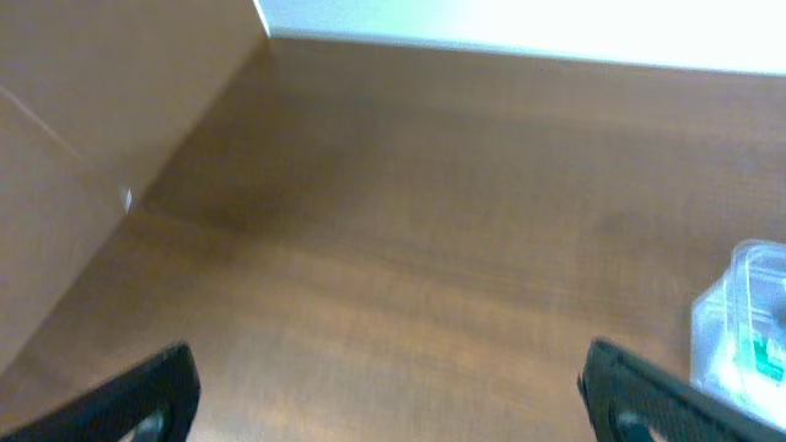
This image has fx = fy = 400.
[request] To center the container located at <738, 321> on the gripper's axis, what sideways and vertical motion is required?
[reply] 28.3 cm right, 14.4 cm down
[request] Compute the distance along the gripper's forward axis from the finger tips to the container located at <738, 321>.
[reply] 18.6 cm
